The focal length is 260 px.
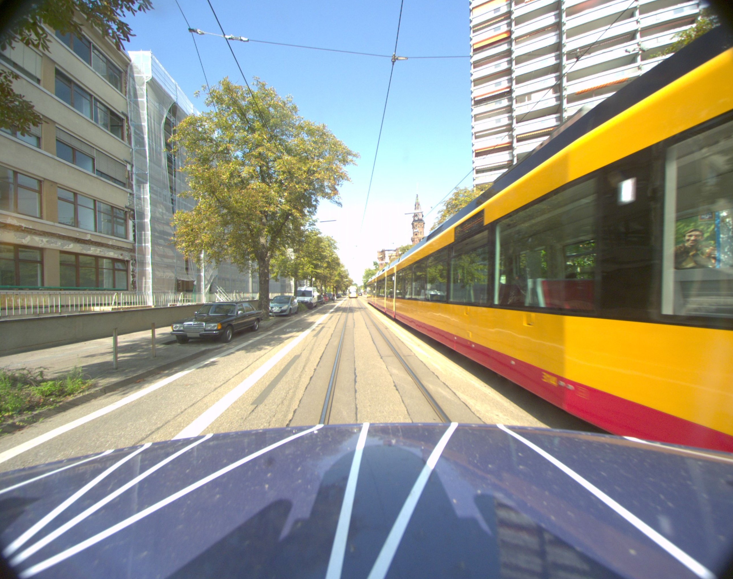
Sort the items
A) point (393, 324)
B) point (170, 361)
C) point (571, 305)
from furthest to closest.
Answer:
point (393, 324) → point (170, 361) → point (571, 305)

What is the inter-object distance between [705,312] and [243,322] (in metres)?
11.4

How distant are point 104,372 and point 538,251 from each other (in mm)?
10345

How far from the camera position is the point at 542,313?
3.44 meters

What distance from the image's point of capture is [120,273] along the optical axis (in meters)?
21.9

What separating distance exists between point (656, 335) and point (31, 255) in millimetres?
27459

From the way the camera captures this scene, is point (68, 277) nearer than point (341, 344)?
No

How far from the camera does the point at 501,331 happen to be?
3.54 metres

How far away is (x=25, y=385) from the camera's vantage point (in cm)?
445

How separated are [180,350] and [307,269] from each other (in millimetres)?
23928

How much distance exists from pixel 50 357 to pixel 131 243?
18.7 meters

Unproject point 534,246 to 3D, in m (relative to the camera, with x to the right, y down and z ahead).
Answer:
(3.94, -1.01, 6.14)

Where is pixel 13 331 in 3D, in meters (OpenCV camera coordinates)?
(-9.66, 1.15, 7.12)

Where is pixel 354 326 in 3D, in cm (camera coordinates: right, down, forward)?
(-61, 183, 1289)

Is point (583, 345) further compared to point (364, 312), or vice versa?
point (364, 312)

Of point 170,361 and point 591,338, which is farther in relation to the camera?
point 170,361

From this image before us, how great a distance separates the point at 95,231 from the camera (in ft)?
62.3

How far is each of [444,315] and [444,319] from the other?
8cm

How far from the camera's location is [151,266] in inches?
859

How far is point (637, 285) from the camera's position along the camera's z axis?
401cm

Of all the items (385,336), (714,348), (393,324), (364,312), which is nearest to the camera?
(714,348)

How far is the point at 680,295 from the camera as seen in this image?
1.86m

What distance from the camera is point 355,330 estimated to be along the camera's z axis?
11384mm
